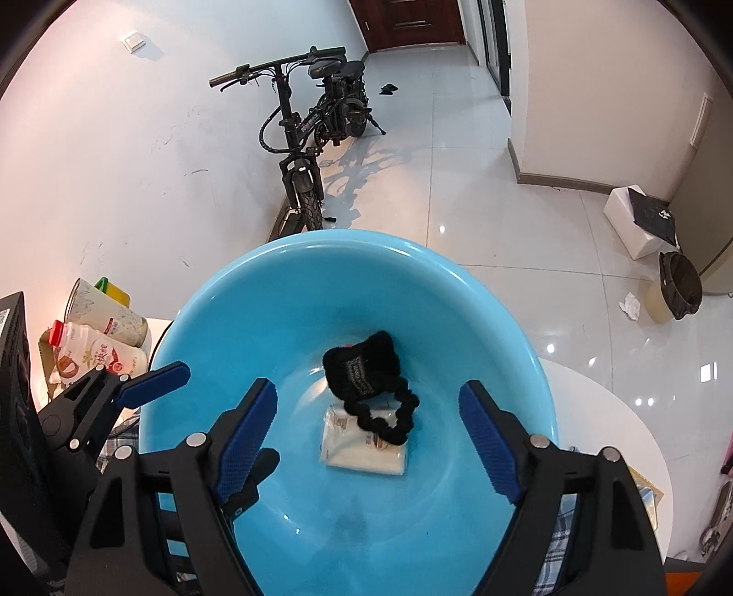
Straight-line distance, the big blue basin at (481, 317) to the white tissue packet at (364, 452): 5.8 in.
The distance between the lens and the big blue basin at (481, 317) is 5.5 in.
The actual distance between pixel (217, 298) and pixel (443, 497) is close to 9.7 in.
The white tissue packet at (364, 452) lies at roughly 8.3 in from the camera.
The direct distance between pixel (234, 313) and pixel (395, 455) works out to 7.0 in.
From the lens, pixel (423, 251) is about 6.4 in away.
